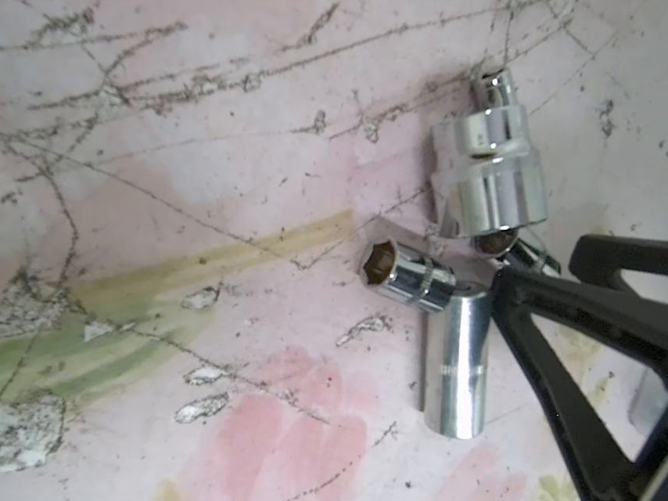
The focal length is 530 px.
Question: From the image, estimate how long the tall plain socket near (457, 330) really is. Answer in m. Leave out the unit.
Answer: 0.048

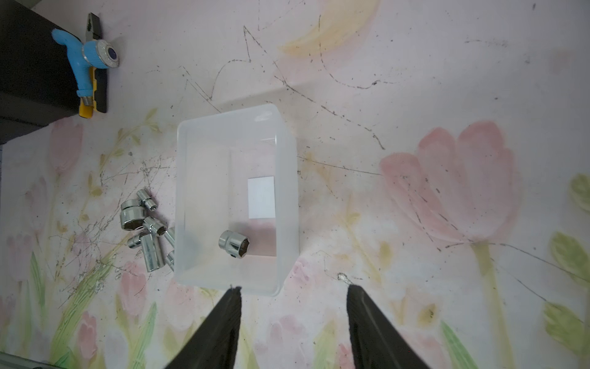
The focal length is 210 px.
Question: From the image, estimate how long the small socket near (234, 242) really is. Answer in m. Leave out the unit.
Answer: 0.035

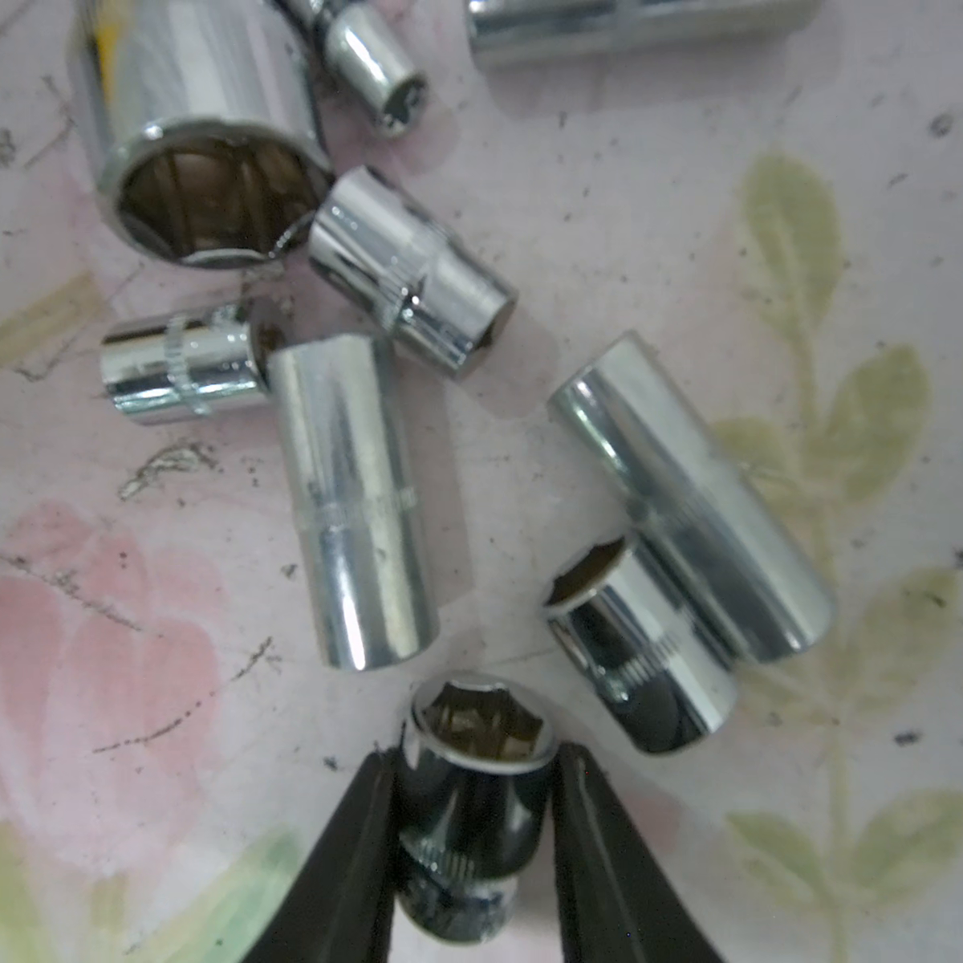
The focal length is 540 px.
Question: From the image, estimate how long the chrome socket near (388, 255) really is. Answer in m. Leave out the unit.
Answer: 0.030

